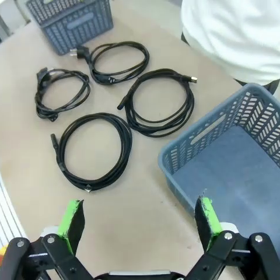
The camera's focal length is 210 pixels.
lens-to-coils located at (96, 149) distance = 442mm
closer: the point at (29, 227) or the point at (70, 111) = the point at (29, 227)
the point at (152, 229) distance to camera = 362mm
nearer of the point at (53, 9) and the point at (264, 119) = the point at (264, 119)
the point at (53, 9) to the point at (264, 119) dist = 818mm
